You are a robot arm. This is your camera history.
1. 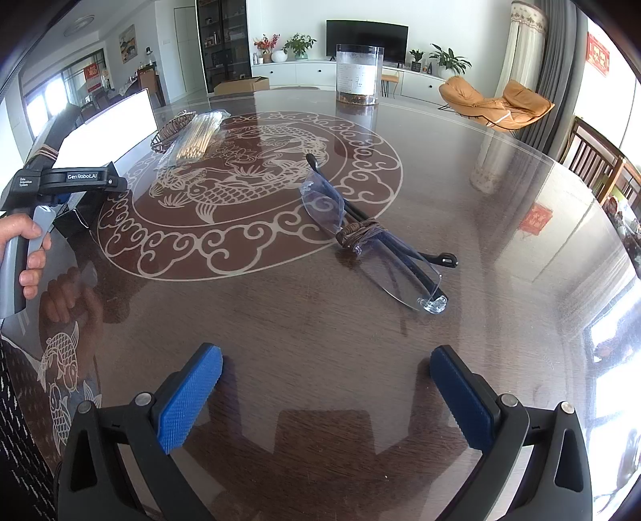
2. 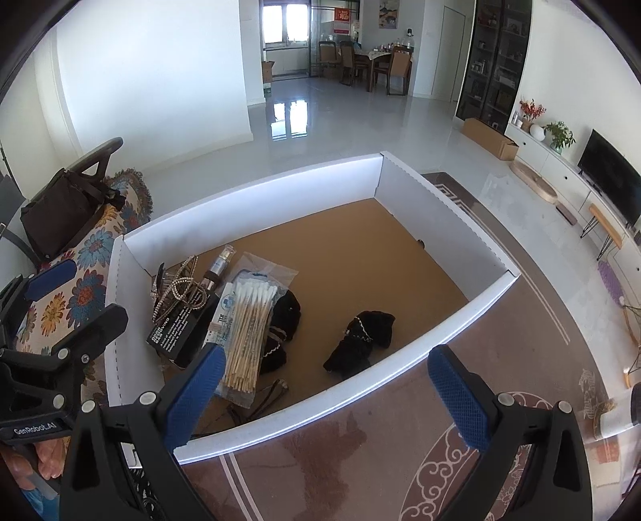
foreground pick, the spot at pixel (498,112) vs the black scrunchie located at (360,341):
The black scrunchie located at (360,341).
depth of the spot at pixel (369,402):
25.4 centimeters.
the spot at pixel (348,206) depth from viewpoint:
44.5 centimeters.
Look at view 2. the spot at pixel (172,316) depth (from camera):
25.9 centimeters.
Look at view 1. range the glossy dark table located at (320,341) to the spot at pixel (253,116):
37.4 centimeters.
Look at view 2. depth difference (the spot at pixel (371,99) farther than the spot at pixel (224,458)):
269.5 centimeters.
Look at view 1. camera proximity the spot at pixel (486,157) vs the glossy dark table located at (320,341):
The glossy dark table located at (320,341).
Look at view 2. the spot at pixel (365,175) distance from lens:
40.4 centimeters.
